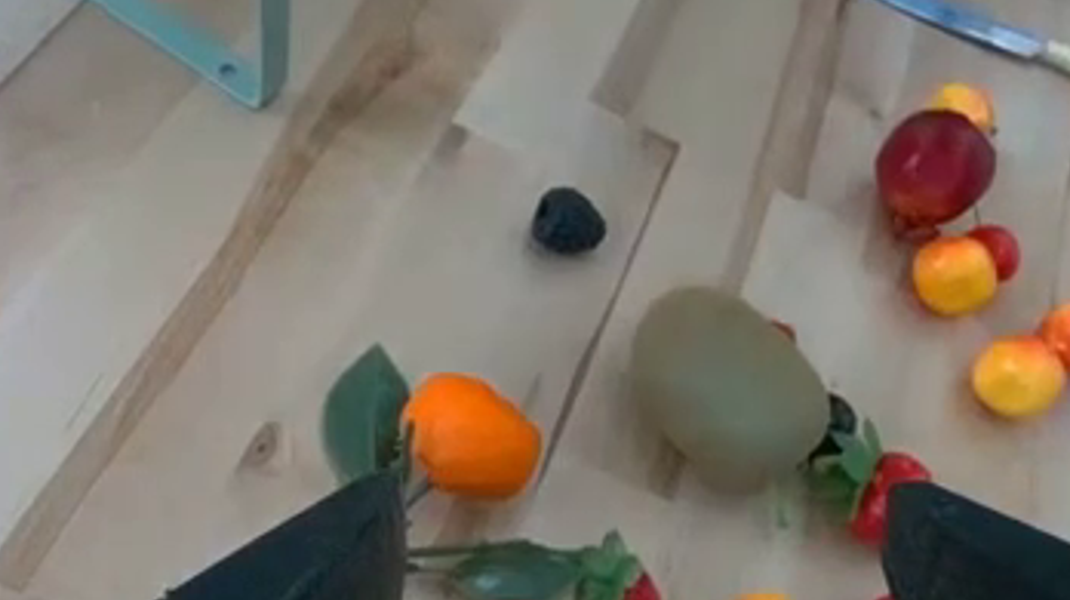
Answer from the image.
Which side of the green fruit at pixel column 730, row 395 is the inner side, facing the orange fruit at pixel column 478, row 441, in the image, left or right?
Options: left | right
left
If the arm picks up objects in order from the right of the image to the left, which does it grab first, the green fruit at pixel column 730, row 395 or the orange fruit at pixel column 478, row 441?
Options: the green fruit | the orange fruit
the green fruit
